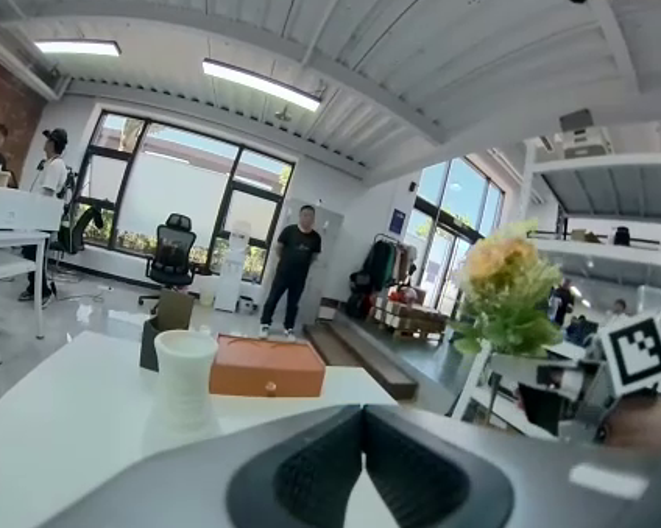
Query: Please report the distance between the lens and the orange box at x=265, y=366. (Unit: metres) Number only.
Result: 0.45
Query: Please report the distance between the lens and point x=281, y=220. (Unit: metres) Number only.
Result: 3.81
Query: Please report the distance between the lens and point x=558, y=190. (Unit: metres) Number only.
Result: 0.97
